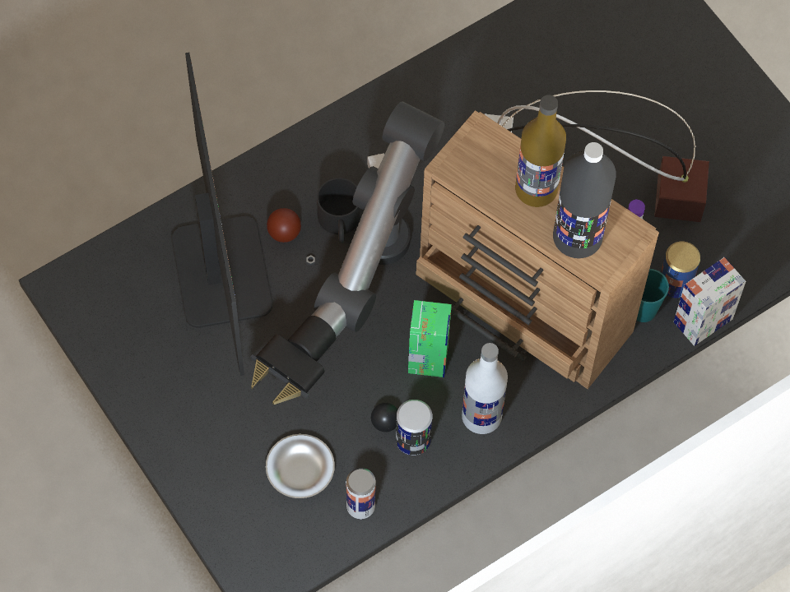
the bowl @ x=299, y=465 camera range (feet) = 14.2
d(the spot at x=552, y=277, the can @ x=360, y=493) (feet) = 1.7
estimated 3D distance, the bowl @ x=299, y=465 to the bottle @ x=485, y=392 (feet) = 1.3
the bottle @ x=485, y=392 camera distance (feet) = 13.8
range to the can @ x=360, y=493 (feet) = 13.7
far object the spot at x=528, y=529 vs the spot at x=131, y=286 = spot at x=528, y=529
